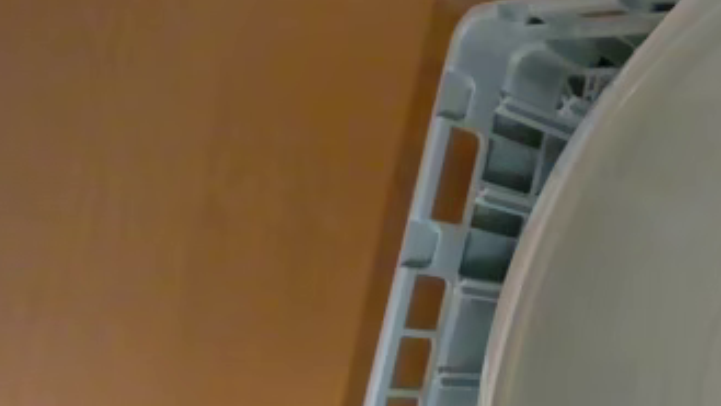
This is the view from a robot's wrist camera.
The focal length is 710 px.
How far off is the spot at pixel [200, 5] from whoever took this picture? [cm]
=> 59.2 cm
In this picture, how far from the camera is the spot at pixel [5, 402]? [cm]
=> 54.8 cm
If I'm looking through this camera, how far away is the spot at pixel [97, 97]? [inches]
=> 22.2 in
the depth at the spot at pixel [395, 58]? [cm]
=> 67.0 cm
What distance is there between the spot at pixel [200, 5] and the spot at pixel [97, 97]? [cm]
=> 10.6 cm
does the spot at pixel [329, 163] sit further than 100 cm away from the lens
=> nope
